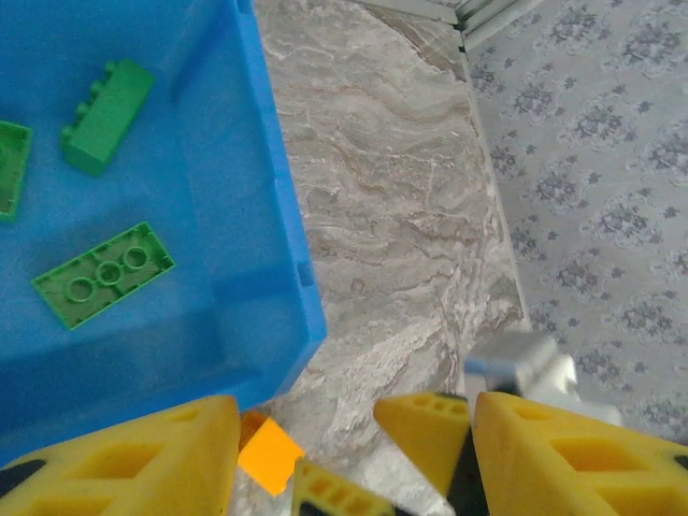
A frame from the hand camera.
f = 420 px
- Say someone nudges the green brick at pixel (82, 287) straight toward the middle of the picture. Would it slide right or left? Answer in JSON.
- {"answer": "right"}
- If the hand sits mid-frame, which side of it, left or right, has more room to spare because of the green brick at pixel (82, 287)? Answer in JSON.
- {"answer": "right"}
